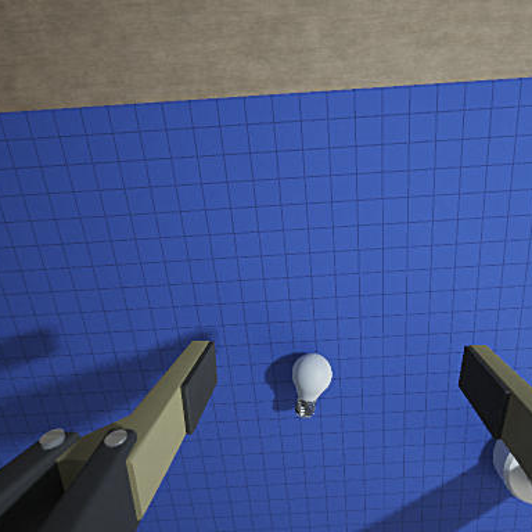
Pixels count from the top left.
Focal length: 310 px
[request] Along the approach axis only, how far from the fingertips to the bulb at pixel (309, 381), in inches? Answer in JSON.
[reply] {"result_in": 3.8}
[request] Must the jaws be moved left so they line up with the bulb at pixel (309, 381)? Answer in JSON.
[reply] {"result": true}
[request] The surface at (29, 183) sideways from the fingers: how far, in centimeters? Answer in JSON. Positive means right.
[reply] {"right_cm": -22.0}
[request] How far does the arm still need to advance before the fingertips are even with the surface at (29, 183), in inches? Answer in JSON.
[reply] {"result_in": 5.0}
